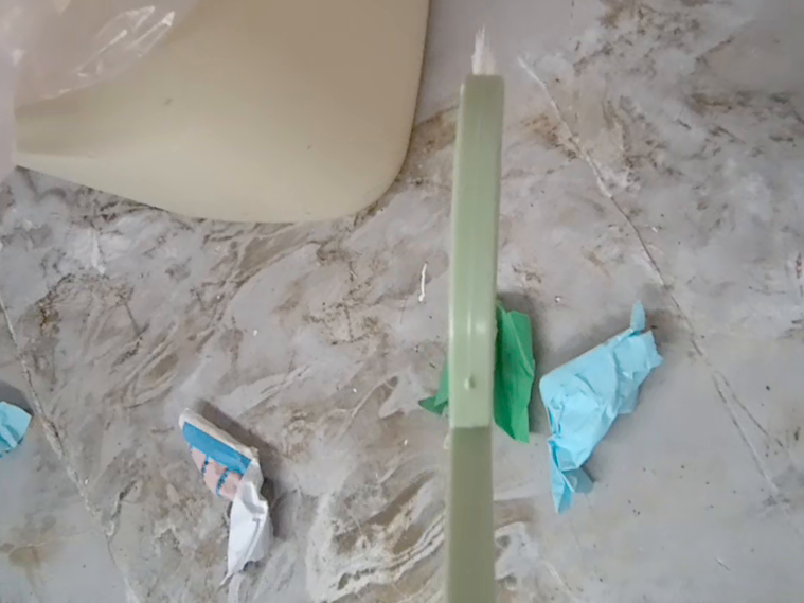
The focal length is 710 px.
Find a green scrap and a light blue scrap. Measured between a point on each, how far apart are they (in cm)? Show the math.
Green scrap: pixel (517, 335), depth ≈ 33.2 cm
Light blue scrap: pixel (594, 388), depth ≈ 30.2 cm
Difference across the image ≈ 3.7 cm
Depth difference = 33.2 - 30.2 = 3.0 cm
Straight-line distance = sqrt(difference across the image^2 + depth difference^2) = sqrt(3.7^2 + 3.0^2) = 4.8 cm
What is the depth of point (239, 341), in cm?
41.8
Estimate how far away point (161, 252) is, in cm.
45.3
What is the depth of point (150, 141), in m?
0.265
